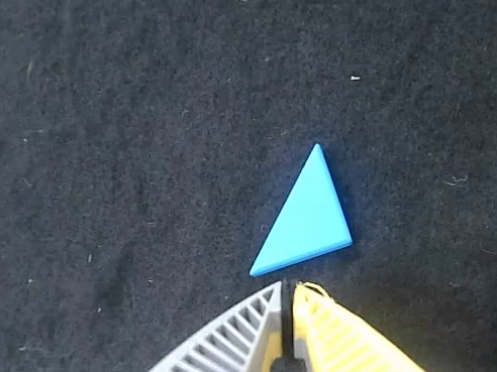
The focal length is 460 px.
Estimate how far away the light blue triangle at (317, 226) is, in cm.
14.2
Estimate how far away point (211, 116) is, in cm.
16.2
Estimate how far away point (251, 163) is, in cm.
15.6
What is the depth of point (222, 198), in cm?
15.6
